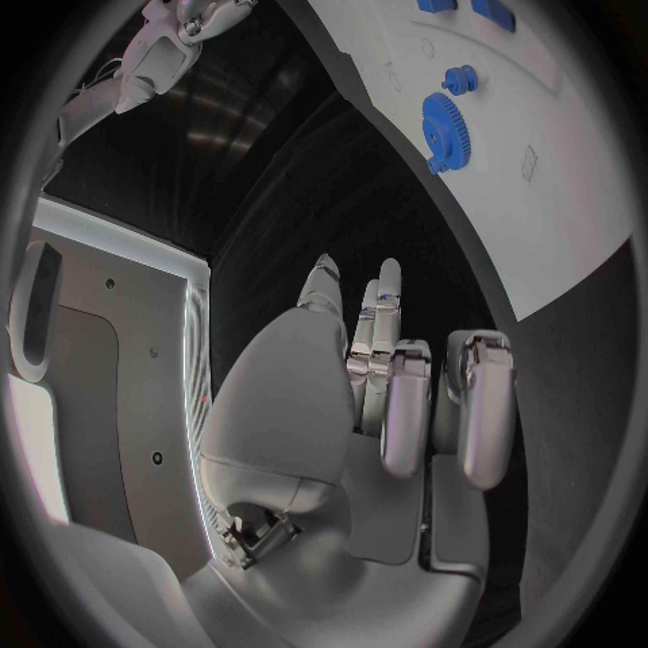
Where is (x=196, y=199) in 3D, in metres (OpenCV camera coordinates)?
(-0.764, -0.590, 0.832)

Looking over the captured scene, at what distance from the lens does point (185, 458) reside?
2.774 ft

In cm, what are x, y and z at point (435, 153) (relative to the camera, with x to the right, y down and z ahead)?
(9.8, -12.4, 12.3)

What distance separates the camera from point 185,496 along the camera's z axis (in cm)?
76.8

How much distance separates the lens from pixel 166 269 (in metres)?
0.969

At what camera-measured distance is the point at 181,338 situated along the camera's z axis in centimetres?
100.1

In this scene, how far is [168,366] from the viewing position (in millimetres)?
900

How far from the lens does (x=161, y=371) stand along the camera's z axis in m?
0.861

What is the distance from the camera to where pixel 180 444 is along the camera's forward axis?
84.6cm

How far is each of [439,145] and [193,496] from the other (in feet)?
5.069

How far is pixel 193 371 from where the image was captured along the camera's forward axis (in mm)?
1022

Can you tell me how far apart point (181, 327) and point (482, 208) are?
56.09 inches

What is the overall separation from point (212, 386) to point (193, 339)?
0.943 ft

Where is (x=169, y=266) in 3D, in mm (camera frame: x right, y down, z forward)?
(-1090, -323, 986)

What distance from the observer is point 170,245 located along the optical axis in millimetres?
999

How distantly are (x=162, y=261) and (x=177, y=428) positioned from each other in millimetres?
896
